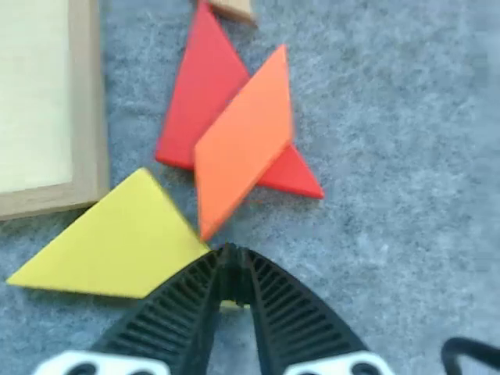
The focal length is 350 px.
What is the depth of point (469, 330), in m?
0.127
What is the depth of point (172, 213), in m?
0.135
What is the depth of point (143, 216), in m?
0.135
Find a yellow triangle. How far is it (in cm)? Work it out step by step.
Pixel: (118, 250)
Endpoints: (73, 222), (134, 297)
Size in the image = sqrt((134 - 73)**2 + (297 - 222)**2) = 97 px
Actual size ~ 3.8 cm
Depth = focal length * actual size / size in the image = 350 * 3.8 / 97 = 13.7 cm
